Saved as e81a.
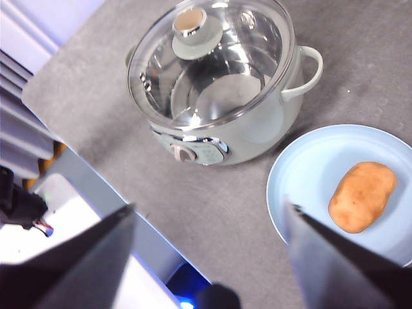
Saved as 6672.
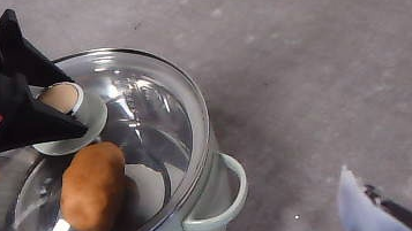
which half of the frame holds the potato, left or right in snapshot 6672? left
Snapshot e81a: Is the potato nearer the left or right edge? right
